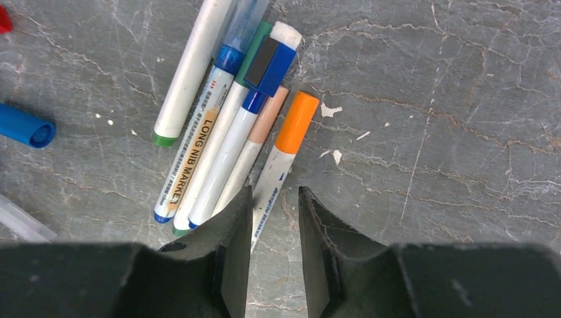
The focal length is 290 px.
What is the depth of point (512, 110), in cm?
14.3
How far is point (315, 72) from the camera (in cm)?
14.2
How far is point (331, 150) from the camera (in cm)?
15.4
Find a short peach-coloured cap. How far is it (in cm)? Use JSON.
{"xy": [273, 104], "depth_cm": 13.9}
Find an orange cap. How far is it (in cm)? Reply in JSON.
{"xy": [304, 102], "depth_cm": 13.7}
